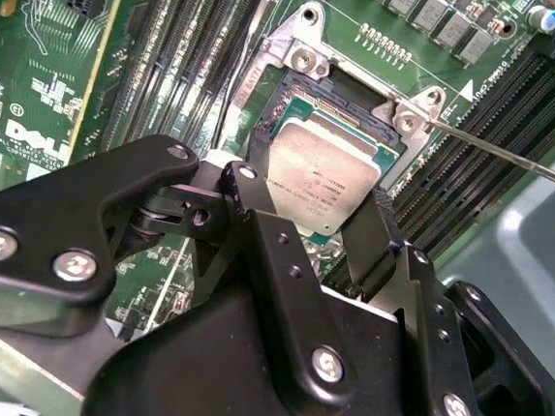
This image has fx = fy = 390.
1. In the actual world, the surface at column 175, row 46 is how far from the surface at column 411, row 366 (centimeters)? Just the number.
12.4
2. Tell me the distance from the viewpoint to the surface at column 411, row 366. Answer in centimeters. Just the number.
7.8
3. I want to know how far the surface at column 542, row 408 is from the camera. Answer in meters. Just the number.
0.083
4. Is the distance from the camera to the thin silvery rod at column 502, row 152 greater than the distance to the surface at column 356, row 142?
Nope.
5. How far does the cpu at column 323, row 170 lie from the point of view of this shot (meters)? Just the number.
0.145
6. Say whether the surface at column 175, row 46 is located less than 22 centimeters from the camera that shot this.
Yep.
